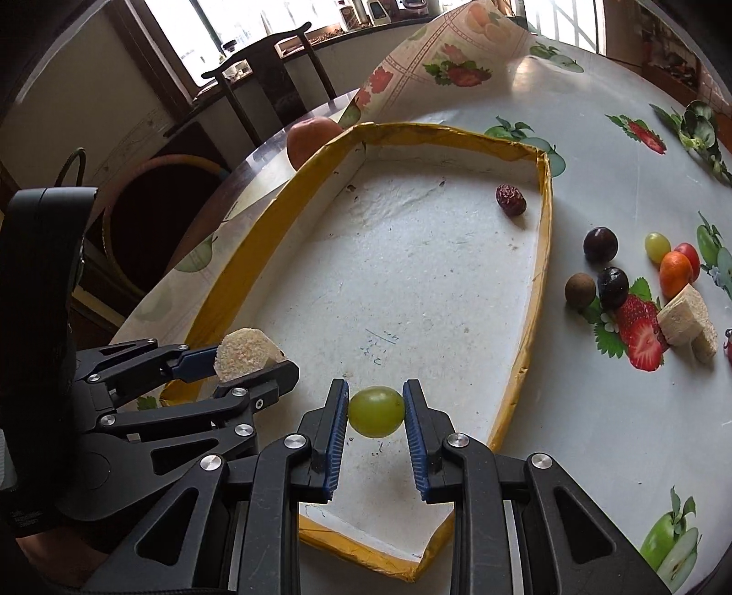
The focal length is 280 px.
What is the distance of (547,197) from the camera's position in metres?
0.146

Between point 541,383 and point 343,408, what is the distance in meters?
0.111

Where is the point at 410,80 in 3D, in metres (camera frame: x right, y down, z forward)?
(0.051, -0.318, 0.281)

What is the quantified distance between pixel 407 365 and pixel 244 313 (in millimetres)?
126

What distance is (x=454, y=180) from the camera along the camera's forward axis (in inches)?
8.76

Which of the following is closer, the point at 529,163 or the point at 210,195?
the point at 529,163

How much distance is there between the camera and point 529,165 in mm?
185

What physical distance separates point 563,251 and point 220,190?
54.4cm

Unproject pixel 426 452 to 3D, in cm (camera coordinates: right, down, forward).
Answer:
(1.5, 4.0, 7.4)

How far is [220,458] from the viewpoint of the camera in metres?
0.066

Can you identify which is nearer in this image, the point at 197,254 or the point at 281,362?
the point at 281,362

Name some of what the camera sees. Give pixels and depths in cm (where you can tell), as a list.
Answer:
- brown round fruit (580,289): 13.6 cm
- small green grape (376,411): 11.5 cm
- small orange citrus (676,273)
- fruit-print tablecloth (595,412): 11.6 cm

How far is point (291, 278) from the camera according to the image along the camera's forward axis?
0.216m

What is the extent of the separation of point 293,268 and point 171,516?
200 millimetres

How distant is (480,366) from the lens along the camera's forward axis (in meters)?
0.147

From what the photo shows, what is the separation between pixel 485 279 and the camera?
6.77 inches

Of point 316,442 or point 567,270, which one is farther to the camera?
point 567,270

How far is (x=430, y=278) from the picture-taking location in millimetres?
184
